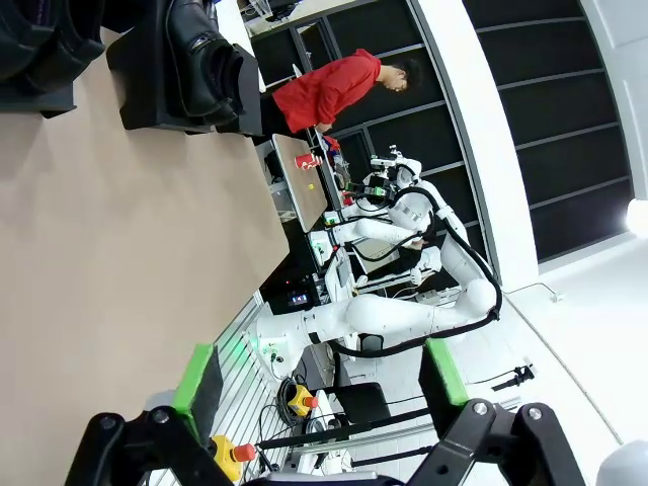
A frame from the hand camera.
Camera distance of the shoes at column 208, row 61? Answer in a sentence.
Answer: The shoes at column 208, row 61 are at a depth of 0.51 m.
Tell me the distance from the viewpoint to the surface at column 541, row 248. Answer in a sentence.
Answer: Relative to the camera, the surface at column 541, row 248 sits at a depth of 4.47 m.
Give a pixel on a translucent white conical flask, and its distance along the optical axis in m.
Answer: No translucent white conical flask in view, so I can't say.
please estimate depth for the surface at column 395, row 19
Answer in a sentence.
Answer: The scene depth at the surface at column 395, row 19 is 4.11 m.
